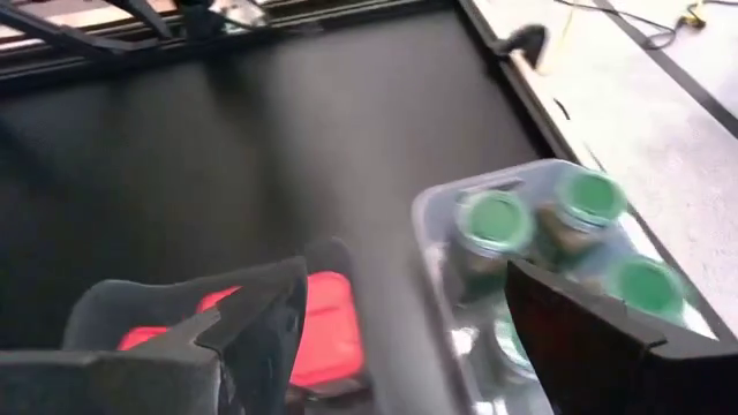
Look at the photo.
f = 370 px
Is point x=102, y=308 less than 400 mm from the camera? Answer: yes
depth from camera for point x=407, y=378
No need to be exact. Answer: around 302 mm
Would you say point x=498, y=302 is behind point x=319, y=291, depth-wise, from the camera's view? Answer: yes
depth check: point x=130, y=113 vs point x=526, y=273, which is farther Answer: point x=130, y=113
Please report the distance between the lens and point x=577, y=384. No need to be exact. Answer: around 78 mm
